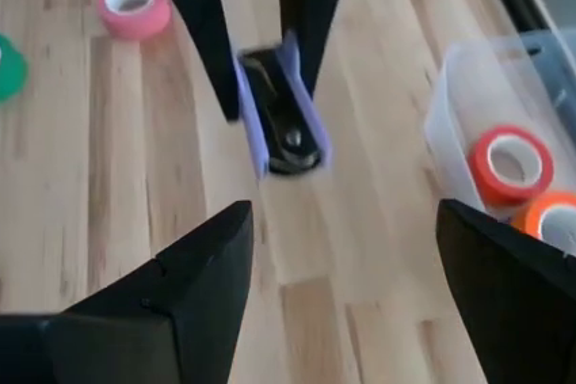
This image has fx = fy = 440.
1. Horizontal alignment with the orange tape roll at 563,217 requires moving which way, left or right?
right
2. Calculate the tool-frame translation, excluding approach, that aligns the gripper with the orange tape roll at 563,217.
16.6 cm to the right / 10.0 cm down
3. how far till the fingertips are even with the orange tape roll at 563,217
17.1 cm
